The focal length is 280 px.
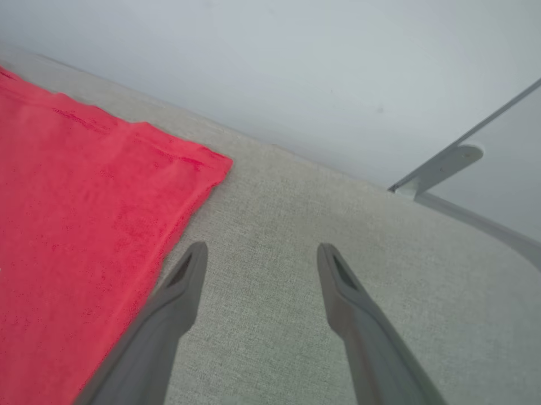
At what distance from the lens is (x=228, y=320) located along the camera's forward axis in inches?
8.07

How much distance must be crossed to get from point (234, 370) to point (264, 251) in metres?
0.088

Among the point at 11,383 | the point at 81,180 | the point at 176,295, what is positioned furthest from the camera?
the point at 81,180

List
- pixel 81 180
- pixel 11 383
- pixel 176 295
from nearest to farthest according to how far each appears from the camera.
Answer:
pixel 176 295, pixel 11 383, pixel 81 180

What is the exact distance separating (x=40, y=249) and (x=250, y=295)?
158 mm

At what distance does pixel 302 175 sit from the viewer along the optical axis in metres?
0.267

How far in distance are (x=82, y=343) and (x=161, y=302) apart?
0.510 feet

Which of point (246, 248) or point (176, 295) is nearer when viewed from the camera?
point (176, 295)

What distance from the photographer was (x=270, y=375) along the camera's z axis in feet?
0.657

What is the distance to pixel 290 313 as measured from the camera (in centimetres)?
21.8

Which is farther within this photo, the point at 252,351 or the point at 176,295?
the point at 252,351

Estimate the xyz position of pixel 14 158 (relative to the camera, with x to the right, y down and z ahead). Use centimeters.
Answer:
(-21.2, -3.6, 21.6)

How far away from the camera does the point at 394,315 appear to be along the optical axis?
9.47 inches

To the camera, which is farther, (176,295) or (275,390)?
(275,390)

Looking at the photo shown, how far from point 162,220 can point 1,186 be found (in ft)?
0.417

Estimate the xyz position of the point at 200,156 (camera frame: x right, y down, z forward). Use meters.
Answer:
(-0.064, -0.042, 0.251)

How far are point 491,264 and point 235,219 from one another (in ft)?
0.862

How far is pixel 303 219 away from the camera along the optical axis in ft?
0.817

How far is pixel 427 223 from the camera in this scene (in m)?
0.283

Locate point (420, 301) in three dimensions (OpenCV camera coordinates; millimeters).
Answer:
(132, 88, 251)

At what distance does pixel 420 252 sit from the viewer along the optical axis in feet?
0.880

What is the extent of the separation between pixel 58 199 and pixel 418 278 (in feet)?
1.031

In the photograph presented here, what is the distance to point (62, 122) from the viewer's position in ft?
0.791
